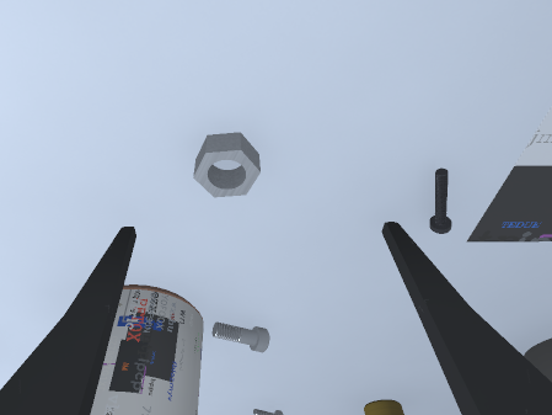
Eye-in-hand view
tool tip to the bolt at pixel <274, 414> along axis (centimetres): 0.8
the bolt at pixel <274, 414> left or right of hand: right
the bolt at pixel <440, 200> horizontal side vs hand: right
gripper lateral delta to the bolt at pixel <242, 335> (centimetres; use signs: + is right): -0.5
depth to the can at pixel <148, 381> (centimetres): 14.1
